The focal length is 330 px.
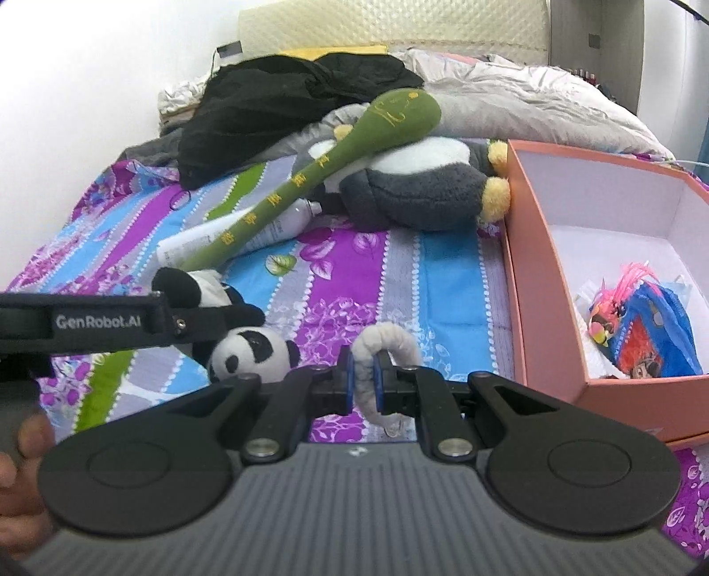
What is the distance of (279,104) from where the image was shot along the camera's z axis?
566 mm

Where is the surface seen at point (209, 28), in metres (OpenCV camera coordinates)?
(-0.949, -1.549, 1.484)

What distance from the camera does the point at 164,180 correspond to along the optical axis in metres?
0.660

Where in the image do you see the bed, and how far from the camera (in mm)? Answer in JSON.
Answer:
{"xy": [448, 284], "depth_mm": 348}

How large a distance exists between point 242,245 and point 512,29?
1.910 meters

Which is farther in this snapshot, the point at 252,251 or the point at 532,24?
the point at 532,24

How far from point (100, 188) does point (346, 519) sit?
1008mm

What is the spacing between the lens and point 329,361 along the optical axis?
0.286 meters

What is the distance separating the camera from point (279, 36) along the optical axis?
1495mm

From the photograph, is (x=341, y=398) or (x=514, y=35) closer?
(x=341, y=398)

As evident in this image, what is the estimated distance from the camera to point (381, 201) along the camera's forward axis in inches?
15.30

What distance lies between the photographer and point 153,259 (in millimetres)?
420

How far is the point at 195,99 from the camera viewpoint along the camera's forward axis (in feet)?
4.914

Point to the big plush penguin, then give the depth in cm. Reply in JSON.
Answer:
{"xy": [421, 186], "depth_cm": 34.6}

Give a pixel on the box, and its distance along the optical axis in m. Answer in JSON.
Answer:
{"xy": [532, 275], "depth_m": 0.236}

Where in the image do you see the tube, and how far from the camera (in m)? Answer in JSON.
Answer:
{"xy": [284, 223], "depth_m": 0.410}

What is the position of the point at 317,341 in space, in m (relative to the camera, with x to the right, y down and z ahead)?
(-0.040, 0.063, 0.305)

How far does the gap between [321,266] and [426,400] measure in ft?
1.037

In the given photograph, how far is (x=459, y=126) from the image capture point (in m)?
0.573

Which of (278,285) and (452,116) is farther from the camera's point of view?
(452,116)

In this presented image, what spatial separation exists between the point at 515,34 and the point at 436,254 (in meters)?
1.805

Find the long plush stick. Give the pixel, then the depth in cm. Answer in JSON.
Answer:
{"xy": [328, 173], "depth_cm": 38.6}
